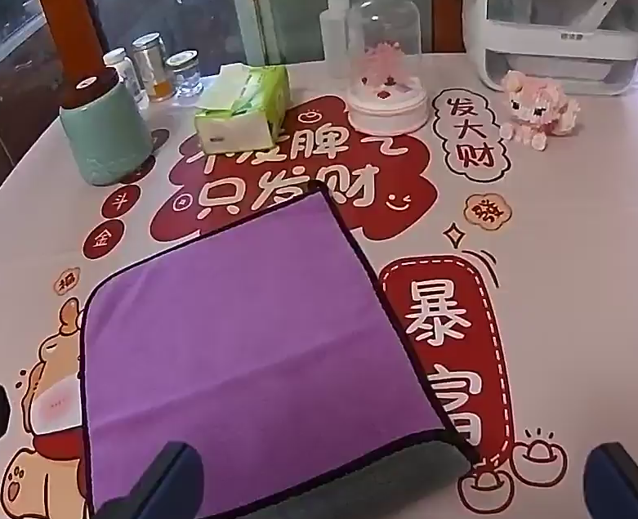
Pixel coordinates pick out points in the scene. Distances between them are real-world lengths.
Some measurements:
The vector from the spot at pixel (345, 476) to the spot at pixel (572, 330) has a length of 23 centimeters.
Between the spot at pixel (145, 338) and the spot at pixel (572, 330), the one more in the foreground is the spot at pixel (572, 330).
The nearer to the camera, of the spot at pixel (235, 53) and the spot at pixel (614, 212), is the spot at pixel (614, 212).
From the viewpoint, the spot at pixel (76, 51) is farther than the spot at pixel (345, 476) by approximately 50 centimeters.
